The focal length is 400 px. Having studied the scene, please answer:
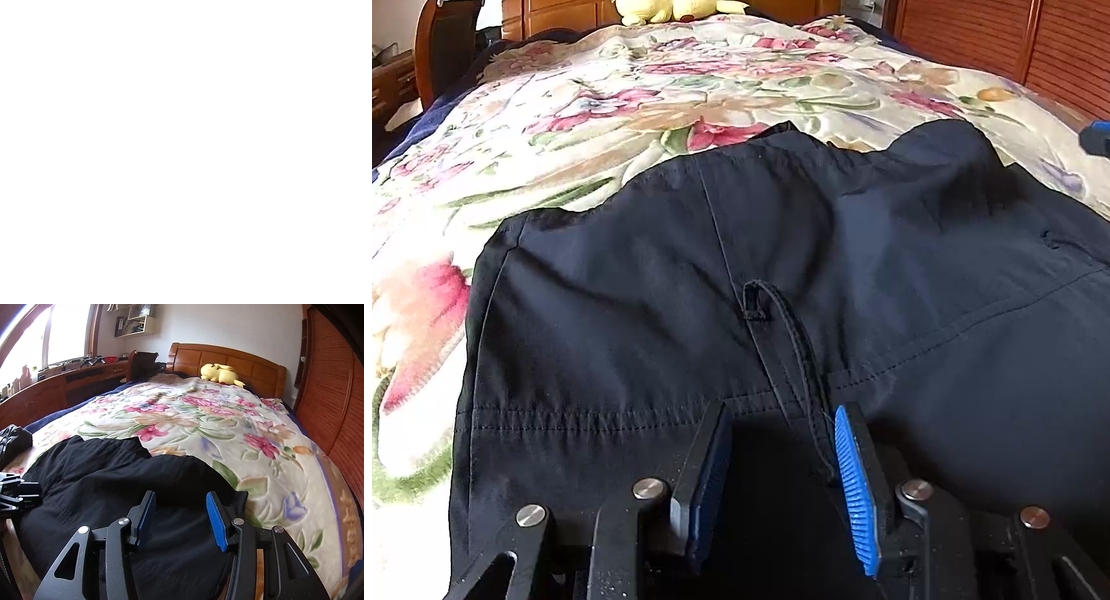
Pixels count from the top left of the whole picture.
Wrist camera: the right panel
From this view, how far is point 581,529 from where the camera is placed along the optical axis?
0.069 meters

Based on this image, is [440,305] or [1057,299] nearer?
[1057,299]

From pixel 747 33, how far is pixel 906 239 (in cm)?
110.4

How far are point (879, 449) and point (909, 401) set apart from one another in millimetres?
51

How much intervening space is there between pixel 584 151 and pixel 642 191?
180 mm

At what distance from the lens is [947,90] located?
562 millimetres

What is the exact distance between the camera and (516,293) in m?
0.170

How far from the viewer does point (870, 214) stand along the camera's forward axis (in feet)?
0.666

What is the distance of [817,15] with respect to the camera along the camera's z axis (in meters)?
1.307

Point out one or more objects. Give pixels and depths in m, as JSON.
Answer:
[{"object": "drawstring", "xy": [803, 361], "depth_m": 0.146}]

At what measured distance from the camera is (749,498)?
11.2 centimetres

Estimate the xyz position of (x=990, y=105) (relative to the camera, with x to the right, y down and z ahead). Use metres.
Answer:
(0.403, -0.334, 0.509)

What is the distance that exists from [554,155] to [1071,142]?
68.0 centimetres

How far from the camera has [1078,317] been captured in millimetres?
141

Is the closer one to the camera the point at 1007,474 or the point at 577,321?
the point at 1007,474

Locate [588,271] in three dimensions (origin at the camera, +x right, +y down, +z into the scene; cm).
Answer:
(-7.3, -1.4, 18.0)

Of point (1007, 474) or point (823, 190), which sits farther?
point (823, 190)

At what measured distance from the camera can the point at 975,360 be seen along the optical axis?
14.1 cm
